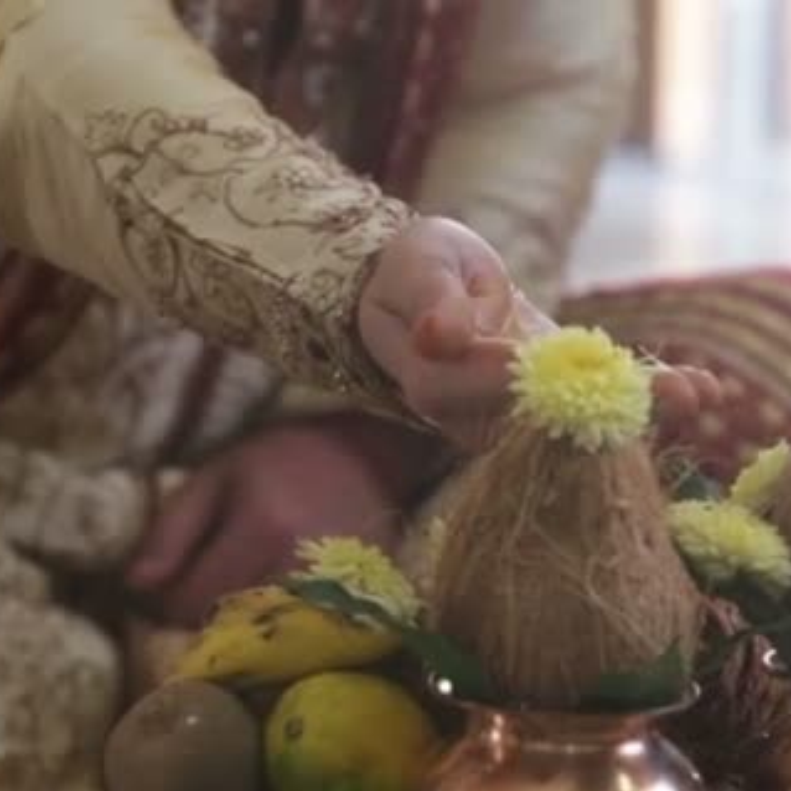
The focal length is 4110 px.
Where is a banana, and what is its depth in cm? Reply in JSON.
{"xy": [278, 640], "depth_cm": 173.8}
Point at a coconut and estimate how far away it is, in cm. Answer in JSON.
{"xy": [564, 534], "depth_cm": 158.7}
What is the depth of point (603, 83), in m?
2.497
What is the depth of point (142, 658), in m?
2.234
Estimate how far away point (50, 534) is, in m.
2.264
